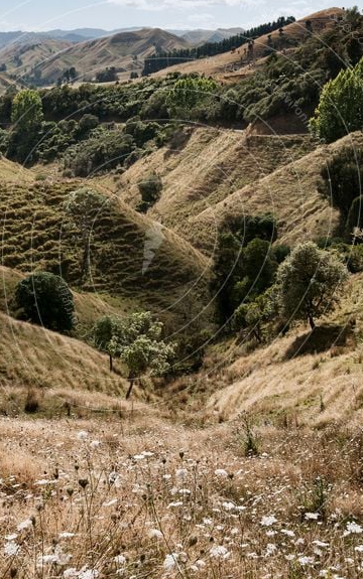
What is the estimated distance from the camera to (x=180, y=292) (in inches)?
2571

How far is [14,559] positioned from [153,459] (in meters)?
6.08

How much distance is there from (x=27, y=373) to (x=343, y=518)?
28.9m

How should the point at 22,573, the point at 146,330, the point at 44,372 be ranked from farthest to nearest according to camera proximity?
the point at 146,330 → the point at 44,372 → the point at 22,573

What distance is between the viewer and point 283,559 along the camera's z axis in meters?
6.56

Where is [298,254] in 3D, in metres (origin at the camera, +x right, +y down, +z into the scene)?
(9.48, -2.87, 46.71)

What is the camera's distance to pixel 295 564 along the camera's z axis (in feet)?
20.1

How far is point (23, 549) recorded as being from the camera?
631cm

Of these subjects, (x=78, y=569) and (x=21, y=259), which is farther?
(x=21, y=259)

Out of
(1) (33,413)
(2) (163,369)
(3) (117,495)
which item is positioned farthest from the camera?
(2) (163,369)

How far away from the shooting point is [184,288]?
6600cm

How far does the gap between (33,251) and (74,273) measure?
17.0 feet

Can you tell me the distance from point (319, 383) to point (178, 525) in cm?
2403

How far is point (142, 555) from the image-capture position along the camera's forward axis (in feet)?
20.0

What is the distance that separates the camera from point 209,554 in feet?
19.8

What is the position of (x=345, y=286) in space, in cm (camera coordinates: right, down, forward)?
(1356, -27, 4815)

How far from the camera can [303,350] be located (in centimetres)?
4301

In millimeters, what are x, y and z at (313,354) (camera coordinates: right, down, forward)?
(9124, 4548, 40388)

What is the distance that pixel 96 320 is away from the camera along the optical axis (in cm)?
5379

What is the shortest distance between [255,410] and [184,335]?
33335 mm

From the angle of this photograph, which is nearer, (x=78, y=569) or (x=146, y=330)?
(x=78, y=569)

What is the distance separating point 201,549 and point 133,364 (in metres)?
37.7
